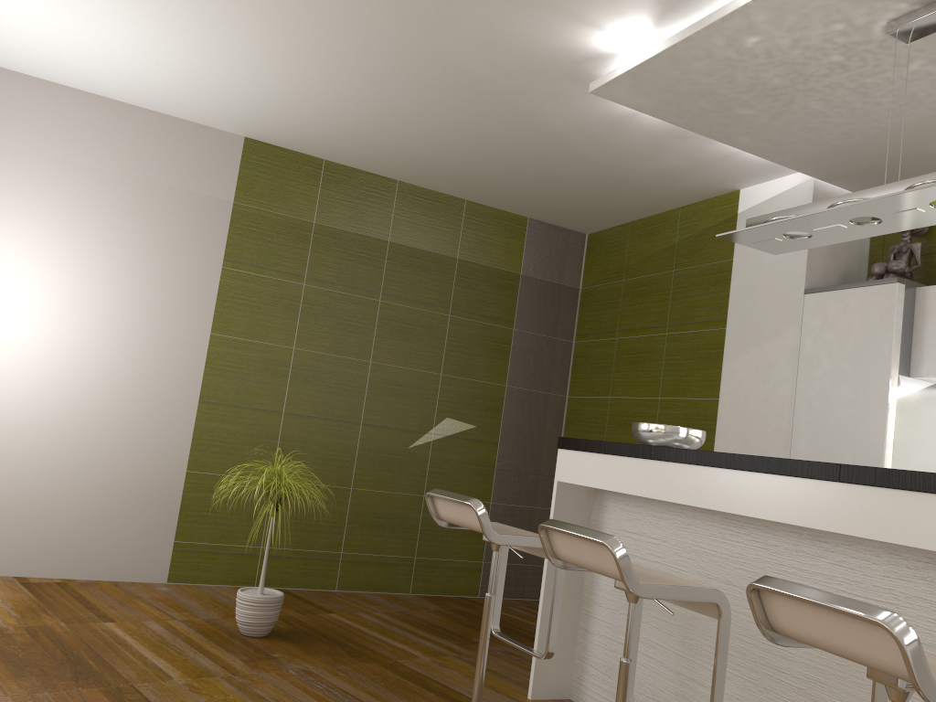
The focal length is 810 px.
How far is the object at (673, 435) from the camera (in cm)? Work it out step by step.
Endpoints: (631, 431), (705, 439)
True size ≈ 31.9 cm
Size in the image = √((705 - 631)² + (439 - 431)²) = 74 px
Depth = focal length × true size / size in the image = 810 × 31.9 / 74 = 349.2 cm
